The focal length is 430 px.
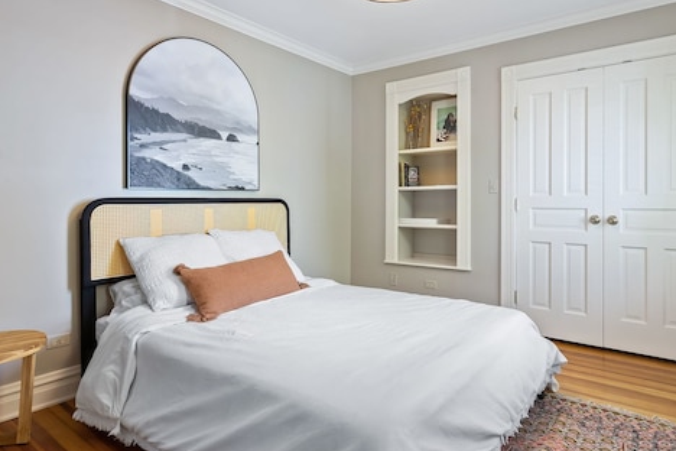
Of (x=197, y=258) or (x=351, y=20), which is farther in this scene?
(x=351, y=20)

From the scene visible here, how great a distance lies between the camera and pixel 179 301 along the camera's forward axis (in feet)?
7.93

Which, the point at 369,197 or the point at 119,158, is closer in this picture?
the point at 119,158

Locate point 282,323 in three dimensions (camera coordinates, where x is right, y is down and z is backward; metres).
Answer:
(-0.27, 0.48, -2.14)

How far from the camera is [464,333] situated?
6.29 feet

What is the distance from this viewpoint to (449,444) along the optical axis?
1351 millimetres

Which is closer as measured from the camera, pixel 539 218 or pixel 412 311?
pixel 412 311

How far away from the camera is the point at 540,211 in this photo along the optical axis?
10.9ft

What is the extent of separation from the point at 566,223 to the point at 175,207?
2869 mm

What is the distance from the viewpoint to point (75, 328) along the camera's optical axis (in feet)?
8.38

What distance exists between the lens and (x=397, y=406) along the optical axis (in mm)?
1300

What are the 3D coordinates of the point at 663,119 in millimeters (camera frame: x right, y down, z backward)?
(2231, -727, -2785)

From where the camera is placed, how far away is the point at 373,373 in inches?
59.0

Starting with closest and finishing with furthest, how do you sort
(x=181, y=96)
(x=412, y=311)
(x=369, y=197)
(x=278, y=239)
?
(x=412, y=311), (x=181, y=96), (x=278, y=239), (x=369, y=197)

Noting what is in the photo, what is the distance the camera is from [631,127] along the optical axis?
2.90 meters

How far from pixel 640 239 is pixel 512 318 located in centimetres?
147

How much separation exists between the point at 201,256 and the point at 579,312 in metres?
2.78

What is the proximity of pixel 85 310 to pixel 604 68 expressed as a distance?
378 cm

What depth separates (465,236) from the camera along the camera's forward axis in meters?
3.71

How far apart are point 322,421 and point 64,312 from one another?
1.90 m

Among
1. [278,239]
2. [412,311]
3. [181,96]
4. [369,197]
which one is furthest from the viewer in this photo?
[369,197]

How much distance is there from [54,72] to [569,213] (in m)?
3.52

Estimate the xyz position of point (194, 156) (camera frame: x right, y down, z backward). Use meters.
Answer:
(-1.00, -0.48, -3.03)
